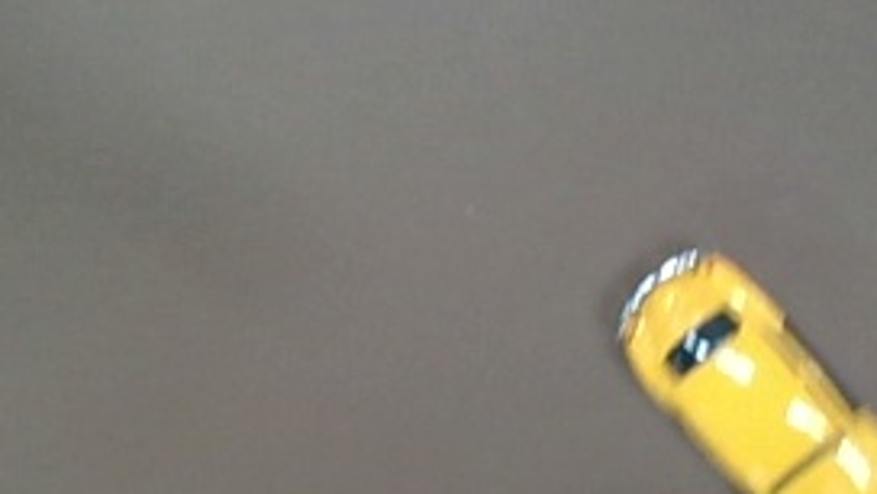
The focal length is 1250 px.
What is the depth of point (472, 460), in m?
0.43
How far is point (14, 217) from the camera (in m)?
0.42
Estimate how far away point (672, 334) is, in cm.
39.5
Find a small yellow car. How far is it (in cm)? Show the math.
Pixel: (817, 466)
Edge pixels: (704, 451), (813, 360)
Size in pixels = √((813 - 704)² + (451 - 360)²) = 142 px
True size ≈ 4.5 cm
Distance = focal length × true size / size in pixels = 1250 × 4.5 / 142 = 39.6 cm
